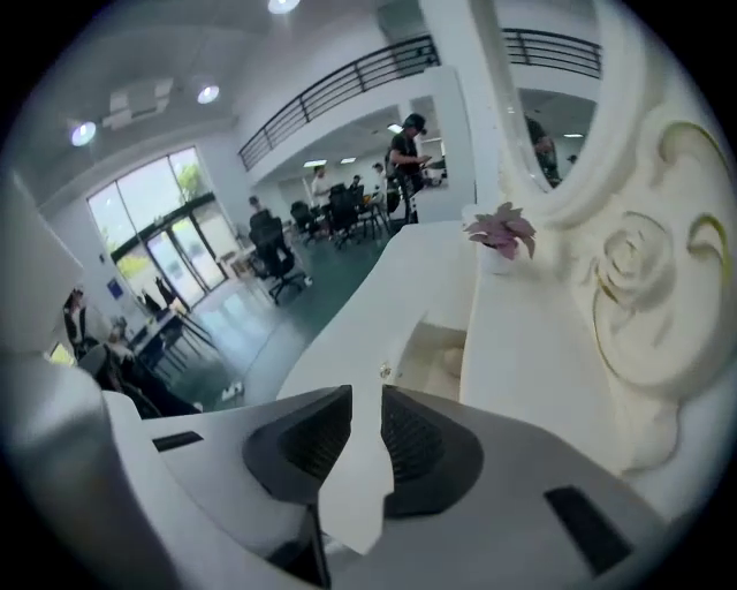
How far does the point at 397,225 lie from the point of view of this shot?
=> Close to 296.8cm.
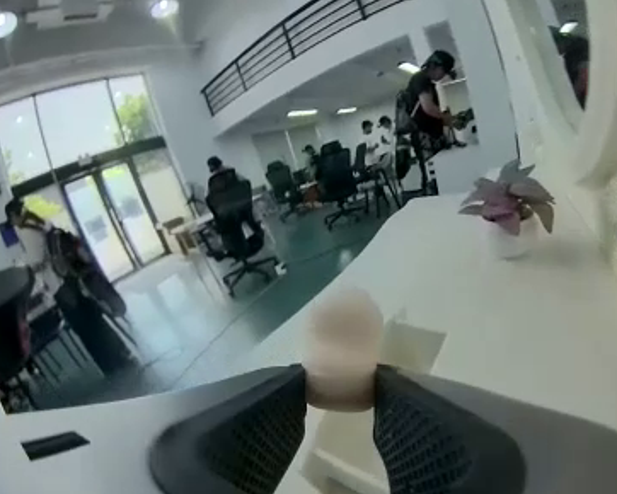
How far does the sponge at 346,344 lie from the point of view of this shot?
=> Close to 10.3cm.
